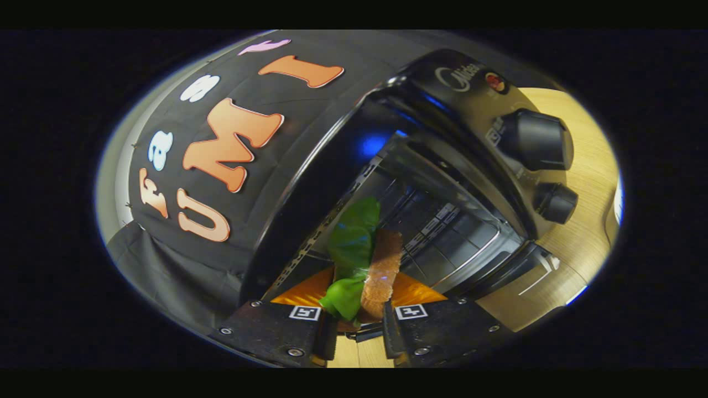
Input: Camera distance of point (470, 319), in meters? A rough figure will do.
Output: The camera is 0.05 meters from point (470, 319).
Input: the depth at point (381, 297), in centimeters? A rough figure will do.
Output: Somewhere near 8 centimeters.
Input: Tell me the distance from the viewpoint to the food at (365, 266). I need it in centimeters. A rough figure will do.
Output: The camera is 10 centimeters from the food at (365, 266).
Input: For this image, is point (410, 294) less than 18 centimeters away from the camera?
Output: Yep
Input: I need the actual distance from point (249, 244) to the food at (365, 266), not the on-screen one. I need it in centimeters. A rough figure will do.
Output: Best guess: 80 centimeters.
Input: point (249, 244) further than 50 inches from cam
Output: Nope
